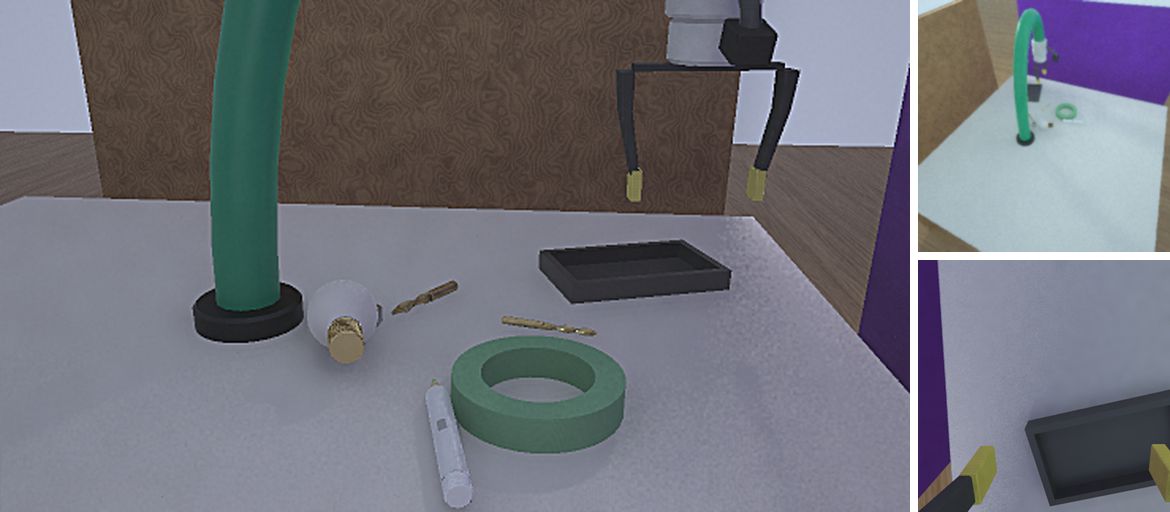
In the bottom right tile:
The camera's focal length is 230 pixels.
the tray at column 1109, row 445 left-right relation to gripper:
right
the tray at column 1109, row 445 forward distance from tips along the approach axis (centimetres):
9.0
